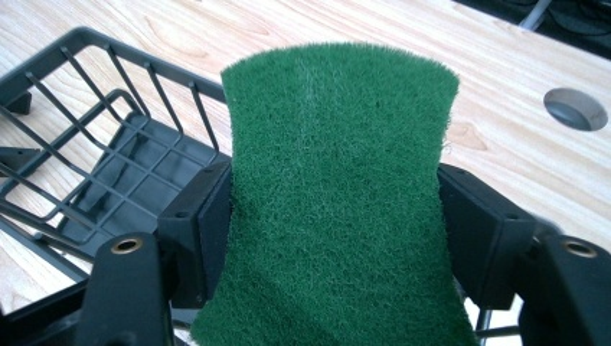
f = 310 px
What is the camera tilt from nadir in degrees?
31°.
